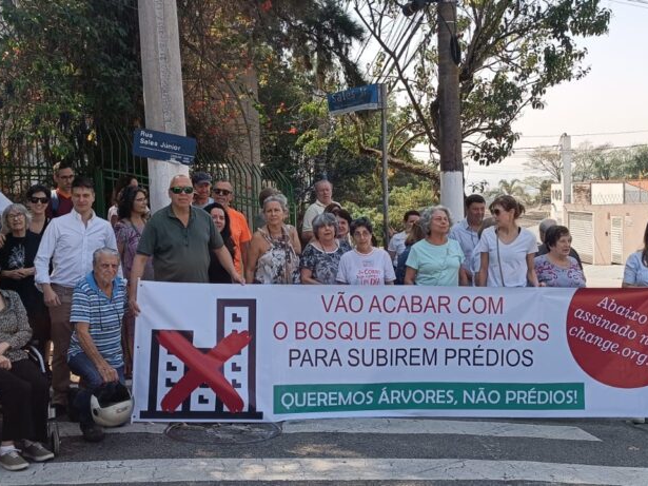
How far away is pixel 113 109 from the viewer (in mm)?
11795

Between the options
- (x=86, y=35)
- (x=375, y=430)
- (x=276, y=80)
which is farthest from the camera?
(x=276, y=80)

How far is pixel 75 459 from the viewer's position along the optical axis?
18.5 ft

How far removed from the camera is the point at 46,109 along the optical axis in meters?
10.2

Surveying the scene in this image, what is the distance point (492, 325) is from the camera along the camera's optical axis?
6.90m

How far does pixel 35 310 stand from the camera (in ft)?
22.0

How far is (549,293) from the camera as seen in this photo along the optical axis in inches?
274

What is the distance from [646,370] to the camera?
6850 mm

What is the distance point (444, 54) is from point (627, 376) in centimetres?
579

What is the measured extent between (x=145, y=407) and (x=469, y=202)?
13.3 feet

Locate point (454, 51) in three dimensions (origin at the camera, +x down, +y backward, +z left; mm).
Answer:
(-2539, -11377, -1731)

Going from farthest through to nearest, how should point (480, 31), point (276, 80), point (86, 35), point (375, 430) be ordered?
1. point (276, 80)
2. point (480, 31)
3. point (86, 35)
4. point (375, 430)

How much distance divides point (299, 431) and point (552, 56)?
35.9ft

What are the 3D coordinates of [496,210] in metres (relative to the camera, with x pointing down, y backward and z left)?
(-0.28, -7.40, -1.49)

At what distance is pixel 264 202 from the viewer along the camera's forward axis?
750cm

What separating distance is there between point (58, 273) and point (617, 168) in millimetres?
77680

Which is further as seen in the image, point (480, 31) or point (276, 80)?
point (276, 80)

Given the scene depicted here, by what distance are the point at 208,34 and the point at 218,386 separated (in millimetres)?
7593

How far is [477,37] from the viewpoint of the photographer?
16123 millimetres

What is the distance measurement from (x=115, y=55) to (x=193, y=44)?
4.22 feet

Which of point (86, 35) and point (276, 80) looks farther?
point (276, 80)

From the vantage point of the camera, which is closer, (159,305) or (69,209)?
(159,305)

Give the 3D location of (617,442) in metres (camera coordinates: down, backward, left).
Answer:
(1.46, -6.27, -2.15)
